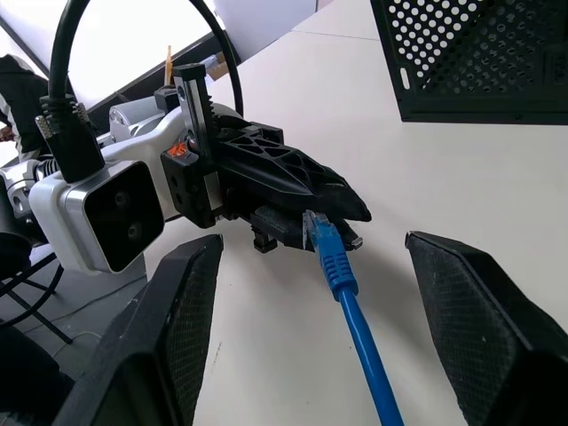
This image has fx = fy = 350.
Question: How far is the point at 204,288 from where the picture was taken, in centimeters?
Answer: 8.4

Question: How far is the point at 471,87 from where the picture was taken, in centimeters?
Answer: 25.4

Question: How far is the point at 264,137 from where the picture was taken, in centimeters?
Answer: 18.7

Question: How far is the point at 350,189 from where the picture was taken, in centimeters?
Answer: 14.3

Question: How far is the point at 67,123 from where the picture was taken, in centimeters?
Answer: 14.1

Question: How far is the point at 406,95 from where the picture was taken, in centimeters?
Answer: 29.0

